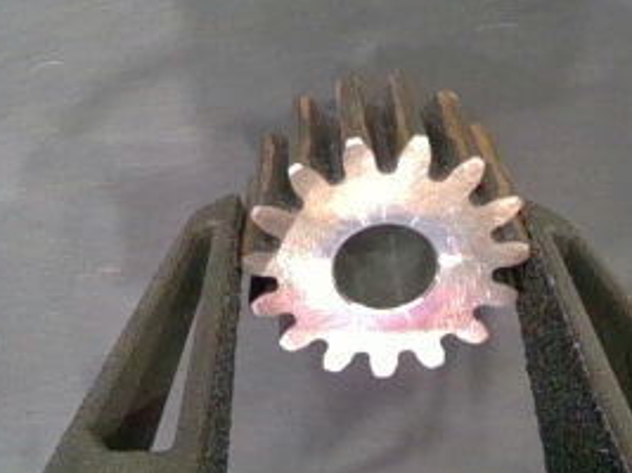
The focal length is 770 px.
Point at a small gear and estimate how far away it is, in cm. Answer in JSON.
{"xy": [375, 256], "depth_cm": 11.4}
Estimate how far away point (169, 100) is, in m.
0.141
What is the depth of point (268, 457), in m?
0.189
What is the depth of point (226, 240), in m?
0.109
